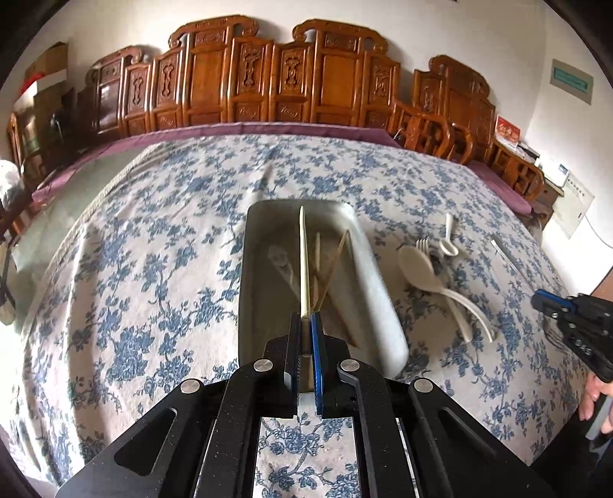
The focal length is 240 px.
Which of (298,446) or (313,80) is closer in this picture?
(298,446)

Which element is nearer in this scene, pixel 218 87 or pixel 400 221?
pixel 400 221

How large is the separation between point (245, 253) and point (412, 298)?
7.55 inches

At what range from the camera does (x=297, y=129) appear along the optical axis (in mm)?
972

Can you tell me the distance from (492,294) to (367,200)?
25.9 centimetres

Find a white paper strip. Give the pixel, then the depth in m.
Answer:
[502, 251], 0.344 m

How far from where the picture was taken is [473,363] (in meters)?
0.196

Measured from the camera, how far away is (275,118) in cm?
107.1

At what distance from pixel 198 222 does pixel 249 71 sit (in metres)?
1.110

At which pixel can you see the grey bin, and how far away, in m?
(379, 291), 0.199 m

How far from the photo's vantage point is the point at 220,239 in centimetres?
28.9

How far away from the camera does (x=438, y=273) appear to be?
285mm

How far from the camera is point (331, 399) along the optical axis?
0.227 ft

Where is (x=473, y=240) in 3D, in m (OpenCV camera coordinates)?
(0.306, -0.037, 0.351)

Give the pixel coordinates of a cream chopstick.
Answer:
(303,261)

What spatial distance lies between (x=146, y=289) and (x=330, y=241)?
9.12 inches

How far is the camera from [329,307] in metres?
0.234

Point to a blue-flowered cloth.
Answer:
[153,268]

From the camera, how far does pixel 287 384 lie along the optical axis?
7.5 cm

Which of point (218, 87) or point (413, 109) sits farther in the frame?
point (218, 87)

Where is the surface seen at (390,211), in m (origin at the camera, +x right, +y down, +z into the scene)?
(0.142, -0.083, 0.372)
